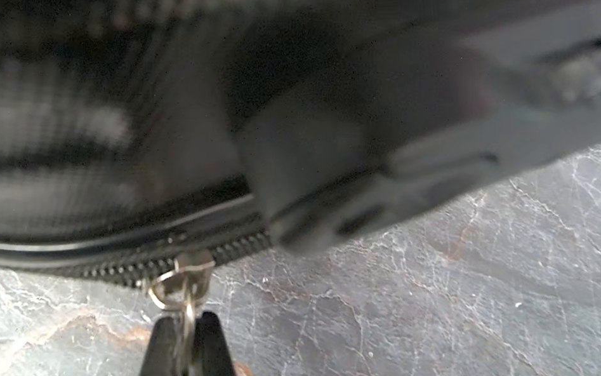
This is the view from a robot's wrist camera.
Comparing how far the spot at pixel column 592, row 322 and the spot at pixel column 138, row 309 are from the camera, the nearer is the spot at pixel column 138, row 309.
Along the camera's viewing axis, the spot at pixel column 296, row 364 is 201 millimeters out.
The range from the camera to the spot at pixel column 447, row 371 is 225 millimeters.
